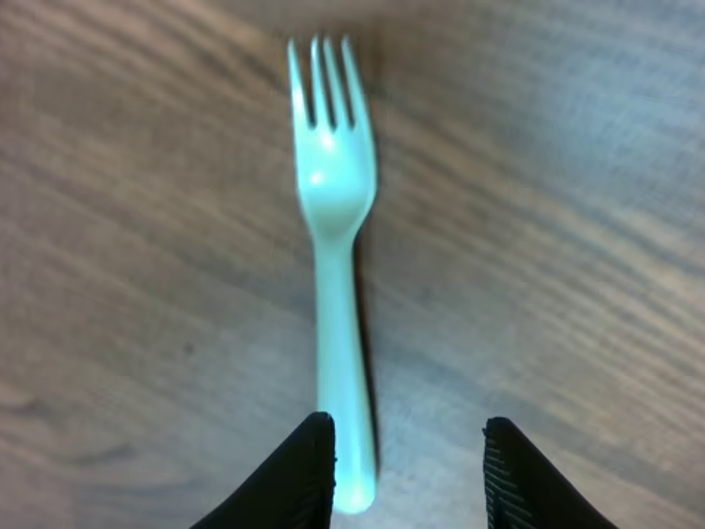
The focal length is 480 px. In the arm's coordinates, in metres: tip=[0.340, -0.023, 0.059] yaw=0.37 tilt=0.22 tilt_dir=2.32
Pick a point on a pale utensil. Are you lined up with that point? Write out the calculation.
Pale utensil: pixel (334, 146)
Going straight down, the gripper lands at: (427, 317)
Gap right in the picture ≈ -0.029 m
Gap up in the picture ≈ 0.055 m
Picture right, in the arm's axes = (cos(yaw), sin(yaw)) = (cos(0.37), sin(0.37)) = (0.932, 0.362)
Picture up, in the arm's axes = (-sin(yaw), cos(yaw)) = (-0.362, 0.932)
Move = gap right · picture right + gap up · picture up = -0.029 · (0.932, 0.362) + 0.055 · (-0.362, 0.932) = (-0.047, 0.041) m
Target = tip + move = (0.340, -0.023) + (-0.047, 0.041) = (0.293, 0.018) m
Length of the move = √((-0.047)² + 0.041²) = 0.062 m
Lined up (within 0.02 m)? 0.062 ≥ 0.02, so no
